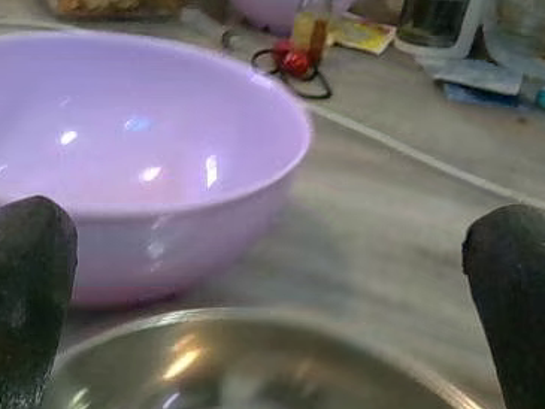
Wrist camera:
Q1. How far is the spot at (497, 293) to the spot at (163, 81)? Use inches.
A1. 8 in

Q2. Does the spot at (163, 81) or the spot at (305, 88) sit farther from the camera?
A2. the spot at (305, 88)

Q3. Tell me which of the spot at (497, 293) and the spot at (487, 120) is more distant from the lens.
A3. the spot at (487, 120)

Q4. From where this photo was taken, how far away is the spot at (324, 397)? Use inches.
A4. 7 in

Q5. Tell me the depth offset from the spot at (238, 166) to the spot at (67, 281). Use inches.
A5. -6 in

